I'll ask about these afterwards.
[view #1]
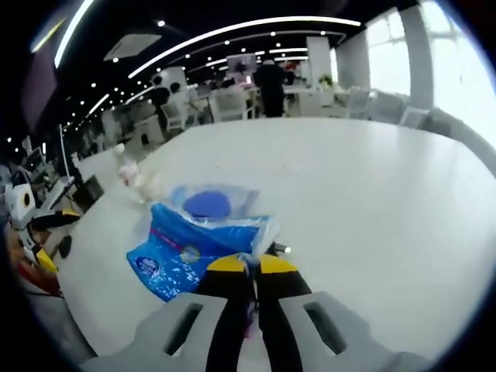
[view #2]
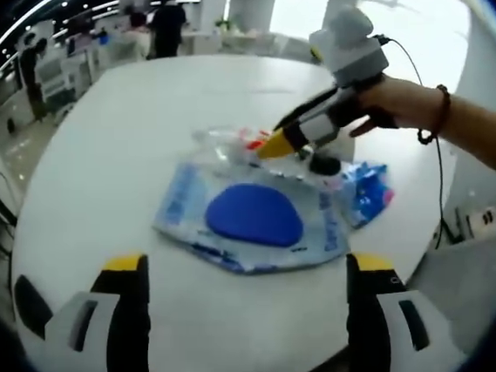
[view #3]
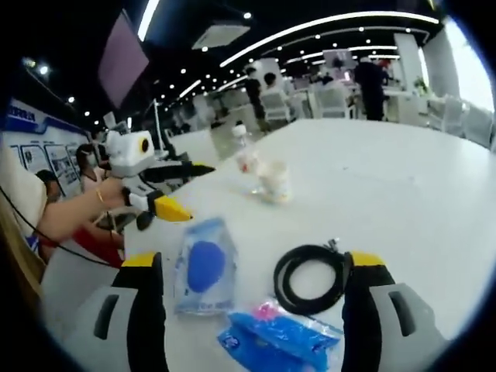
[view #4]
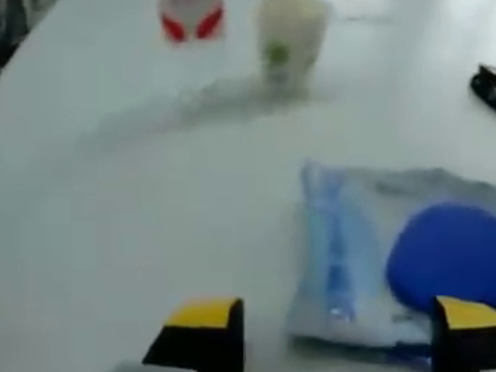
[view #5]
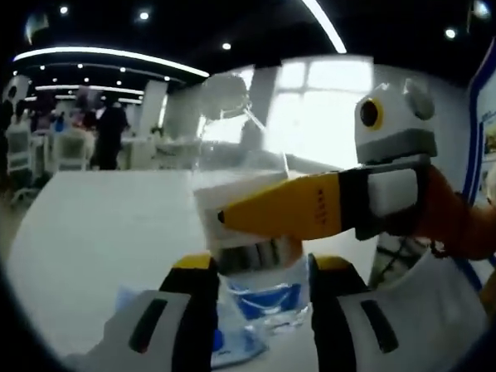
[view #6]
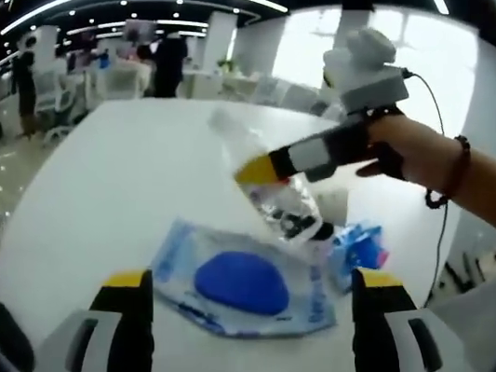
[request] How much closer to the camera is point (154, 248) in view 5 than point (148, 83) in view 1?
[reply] 3.45 meters
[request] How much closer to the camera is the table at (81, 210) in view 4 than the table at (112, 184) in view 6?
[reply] 0.12 meters
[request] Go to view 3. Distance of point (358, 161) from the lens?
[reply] 0.41 meters
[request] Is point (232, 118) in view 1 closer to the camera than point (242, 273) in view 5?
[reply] no
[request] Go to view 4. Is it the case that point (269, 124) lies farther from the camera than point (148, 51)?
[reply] no
